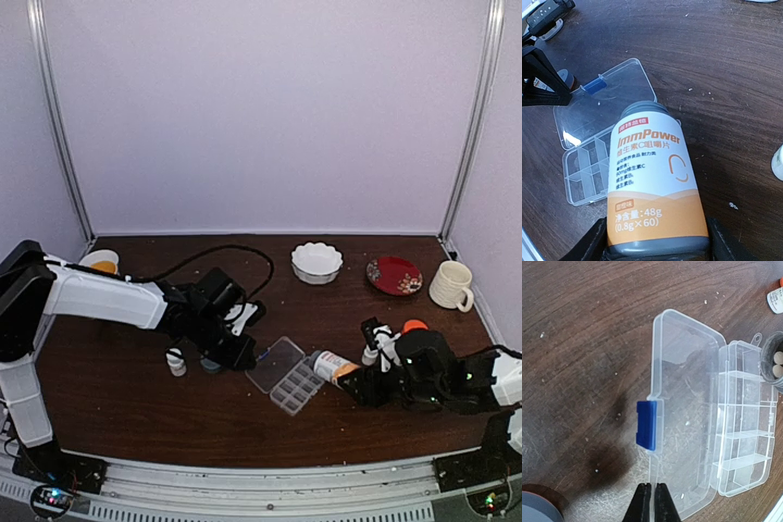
To center the gripper on the grey cap near (526, 511), go left or right?
left
The gripper should point straight at the blue latch near (646, 425). How far must it move in each in-plane direction in m? A rough figure will do. Positive means right and down.
+0.00, -0.04
Guess how far the blue latch near (646, 425) is from the lens. [m] A rough figure will do.
0.09
